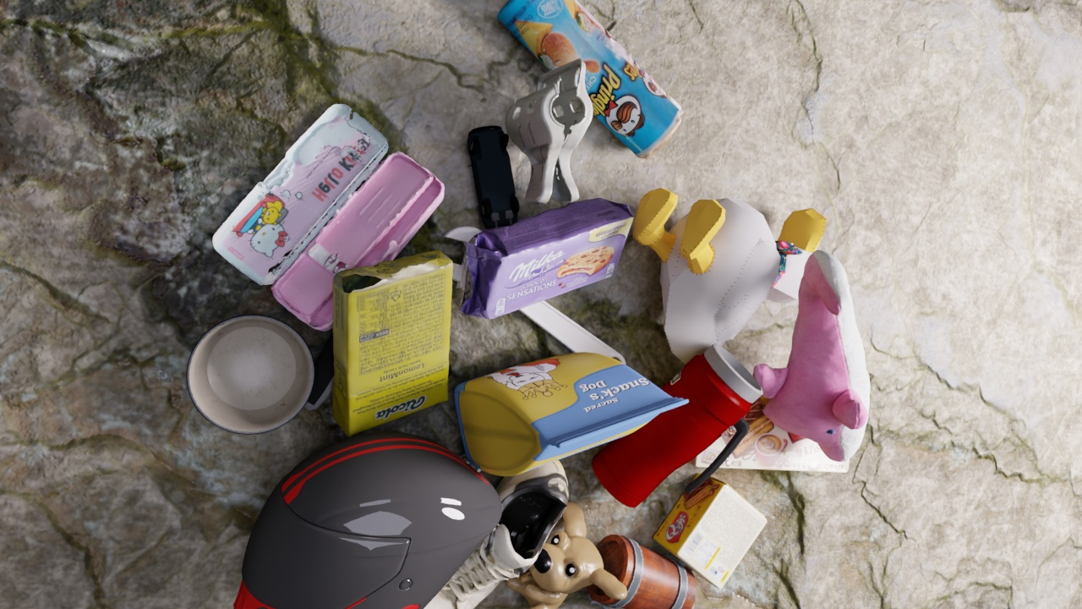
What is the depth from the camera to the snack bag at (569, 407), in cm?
79.3
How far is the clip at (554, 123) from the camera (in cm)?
82.4
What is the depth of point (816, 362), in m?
0.826
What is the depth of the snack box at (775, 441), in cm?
98.0
